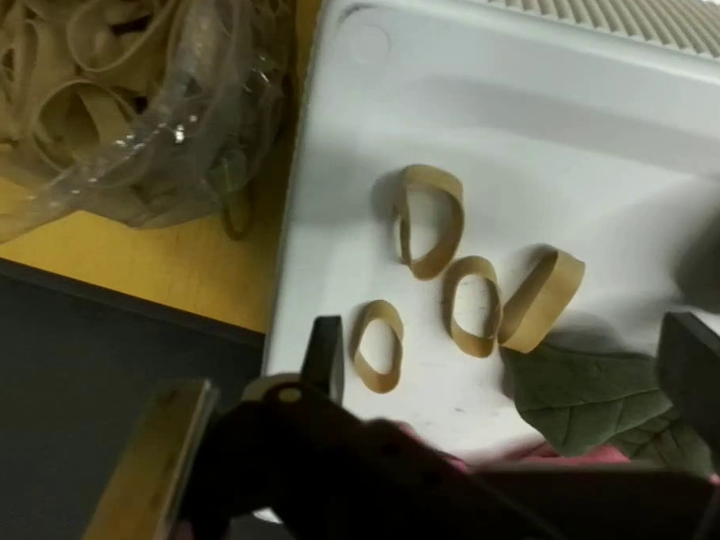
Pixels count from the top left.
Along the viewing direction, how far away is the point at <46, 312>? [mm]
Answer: 507 mm
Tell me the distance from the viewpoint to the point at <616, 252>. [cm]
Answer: 24.0 cm
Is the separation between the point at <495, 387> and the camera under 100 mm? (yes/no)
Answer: No
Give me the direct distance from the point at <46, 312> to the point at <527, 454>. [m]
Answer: 0.406 m
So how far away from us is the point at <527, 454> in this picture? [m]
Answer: 0.323 m
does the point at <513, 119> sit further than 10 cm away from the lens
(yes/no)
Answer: Yes
